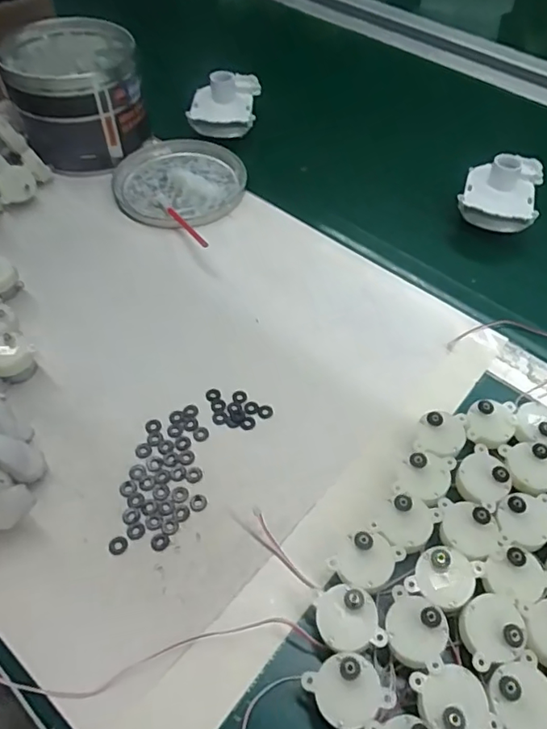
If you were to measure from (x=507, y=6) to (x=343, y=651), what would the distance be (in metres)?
1.127

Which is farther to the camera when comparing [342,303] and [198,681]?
[342,303]

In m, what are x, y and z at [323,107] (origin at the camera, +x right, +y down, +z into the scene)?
(0.099, -0.511, 1.053)

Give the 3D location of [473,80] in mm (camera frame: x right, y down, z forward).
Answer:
(283, -404, 739)

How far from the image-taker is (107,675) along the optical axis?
11.87 inches

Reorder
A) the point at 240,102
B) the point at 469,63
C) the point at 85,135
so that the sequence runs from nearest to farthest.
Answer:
the point at 85,135, the point at 240,102, the point at 469,63

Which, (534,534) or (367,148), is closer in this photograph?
(534,534)

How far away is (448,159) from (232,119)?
527mm

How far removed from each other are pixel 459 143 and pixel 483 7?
0.306 m

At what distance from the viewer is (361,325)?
44.1 cm

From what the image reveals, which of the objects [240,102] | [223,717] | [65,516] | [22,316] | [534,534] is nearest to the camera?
[223,717]

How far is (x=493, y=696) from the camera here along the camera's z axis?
0.273 m

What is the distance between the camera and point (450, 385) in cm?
40.9

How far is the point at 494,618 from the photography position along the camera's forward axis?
291 millimetres

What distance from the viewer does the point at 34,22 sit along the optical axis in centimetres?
52.3

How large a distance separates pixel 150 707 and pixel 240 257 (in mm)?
332

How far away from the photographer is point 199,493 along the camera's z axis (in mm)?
359

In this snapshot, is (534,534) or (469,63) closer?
(534,534)

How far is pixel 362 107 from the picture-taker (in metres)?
0.974

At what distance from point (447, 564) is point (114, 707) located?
0.188 metres

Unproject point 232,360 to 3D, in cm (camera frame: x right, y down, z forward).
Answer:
(-3.0, -0.4, 41.7)

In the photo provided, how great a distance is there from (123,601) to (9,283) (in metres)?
0.259

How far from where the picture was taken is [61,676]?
302 millimetres
